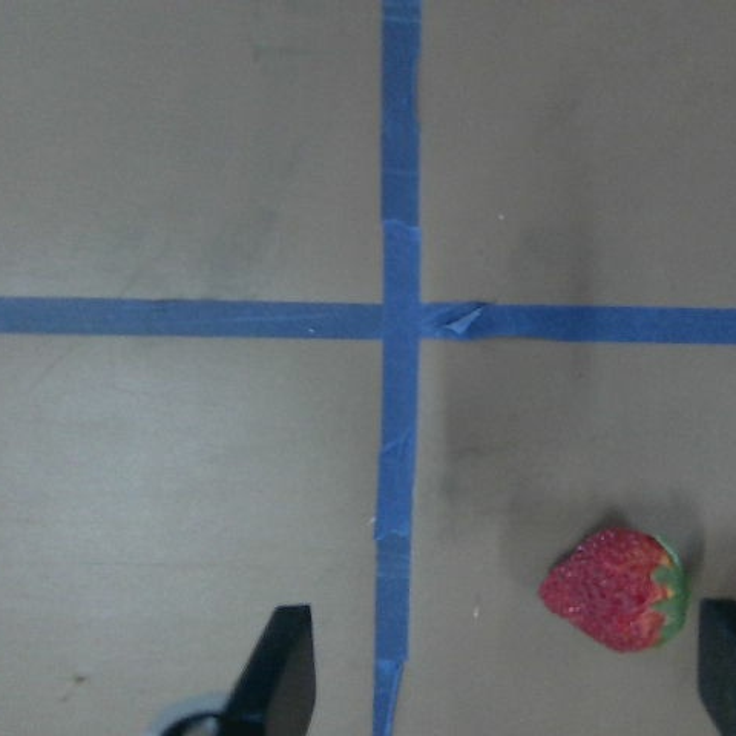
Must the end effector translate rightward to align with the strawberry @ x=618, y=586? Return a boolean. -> True
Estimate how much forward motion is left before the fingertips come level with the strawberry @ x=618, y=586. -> About 24 millimetres.
